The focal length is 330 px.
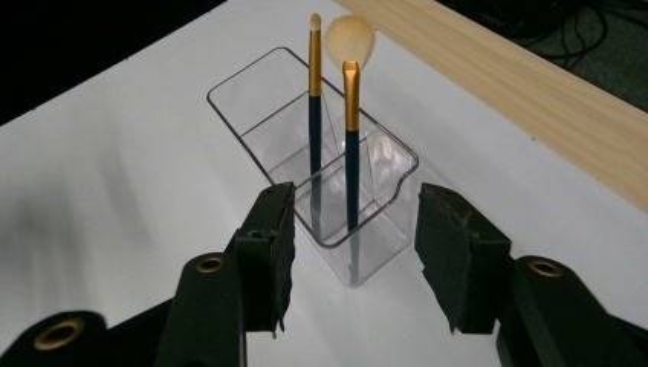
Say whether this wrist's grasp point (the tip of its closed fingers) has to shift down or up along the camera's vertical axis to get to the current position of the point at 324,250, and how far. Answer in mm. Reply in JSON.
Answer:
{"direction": "down", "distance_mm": 25}

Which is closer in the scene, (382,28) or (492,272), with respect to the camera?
(492,272)

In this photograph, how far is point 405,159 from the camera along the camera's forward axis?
6.41 inches

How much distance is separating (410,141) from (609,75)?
1367 mm

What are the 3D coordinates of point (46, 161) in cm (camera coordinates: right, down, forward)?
(-30.2, -2.4, 35.9)

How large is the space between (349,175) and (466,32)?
28.5 centimetres

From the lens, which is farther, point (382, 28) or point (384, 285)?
point (382, 28)

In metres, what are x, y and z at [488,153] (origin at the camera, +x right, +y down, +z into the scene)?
(0.132, -0.024, 0.265)

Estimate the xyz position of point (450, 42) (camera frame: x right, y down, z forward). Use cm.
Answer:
(14.1, -15.8, 36.8)

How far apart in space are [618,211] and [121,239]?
1.269ft

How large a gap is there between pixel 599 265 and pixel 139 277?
332 millimetres

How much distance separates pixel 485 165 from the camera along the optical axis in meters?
0.26

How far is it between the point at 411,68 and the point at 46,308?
388 millimetres

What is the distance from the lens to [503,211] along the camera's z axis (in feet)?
0.78

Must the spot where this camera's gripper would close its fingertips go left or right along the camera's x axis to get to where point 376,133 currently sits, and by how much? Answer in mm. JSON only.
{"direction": "right", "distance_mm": 19}

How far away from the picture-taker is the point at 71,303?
27.1 cm

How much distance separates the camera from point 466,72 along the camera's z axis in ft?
1.13

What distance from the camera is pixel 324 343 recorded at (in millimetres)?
218

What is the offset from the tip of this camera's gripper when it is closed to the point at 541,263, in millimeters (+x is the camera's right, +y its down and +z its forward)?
(36, 10, -44)

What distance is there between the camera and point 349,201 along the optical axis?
7.86 inches

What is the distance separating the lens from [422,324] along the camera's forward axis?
0.694ft

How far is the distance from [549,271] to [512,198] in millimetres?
199

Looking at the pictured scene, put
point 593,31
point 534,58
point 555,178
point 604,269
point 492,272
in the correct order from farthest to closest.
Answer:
point 593,31, point 534,58, point 555,178, point 604,269, point 492,272

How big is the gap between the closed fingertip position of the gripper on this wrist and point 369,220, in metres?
0.05

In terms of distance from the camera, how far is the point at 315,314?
0.748 feet

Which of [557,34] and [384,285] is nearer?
[384,285]

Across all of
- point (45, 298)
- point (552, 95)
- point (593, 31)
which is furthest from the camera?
point (593, 31)
